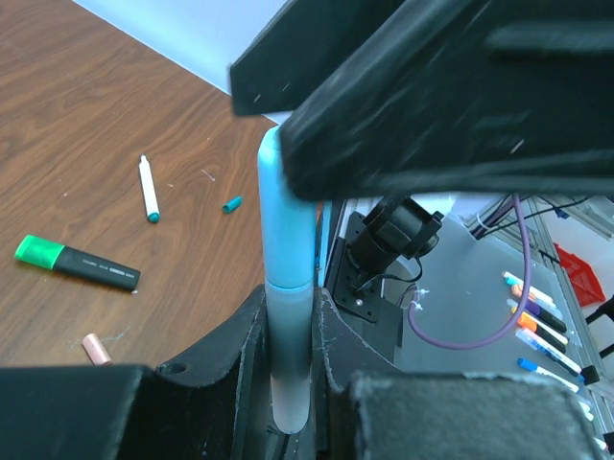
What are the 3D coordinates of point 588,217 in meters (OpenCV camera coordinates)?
(0.887, -0.052, 1.190)

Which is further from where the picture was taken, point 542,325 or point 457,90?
point 542,325

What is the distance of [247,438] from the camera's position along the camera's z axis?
7.7cm

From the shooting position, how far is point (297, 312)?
0.362ft

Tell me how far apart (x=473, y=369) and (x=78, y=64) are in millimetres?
729

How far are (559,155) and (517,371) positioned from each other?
62.6 centimetres

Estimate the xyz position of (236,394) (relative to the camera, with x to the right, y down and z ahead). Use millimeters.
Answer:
(-13, 28, 65)

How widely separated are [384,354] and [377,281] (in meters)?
0.11

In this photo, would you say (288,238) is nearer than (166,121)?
Yes

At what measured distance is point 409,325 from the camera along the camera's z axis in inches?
20.99

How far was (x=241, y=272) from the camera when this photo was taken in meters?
0.46

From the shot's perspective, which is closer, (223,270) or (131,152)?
(223,270)

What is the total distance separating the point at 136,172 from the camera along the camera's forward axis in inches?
18.65

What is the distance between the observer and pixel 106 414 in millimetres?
31

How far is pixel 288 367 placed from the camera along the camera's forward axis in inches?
4.89

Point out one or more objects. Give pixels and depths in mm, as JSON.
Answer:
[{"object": "grey-barrelled pen", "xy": [290, 364], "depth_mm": 123}, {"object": "teal cap", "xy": [231, 203], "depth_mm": 507}]

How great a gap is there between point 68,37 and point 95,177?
0.30 m

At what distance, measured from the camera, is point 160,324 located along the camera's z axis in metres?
0.37
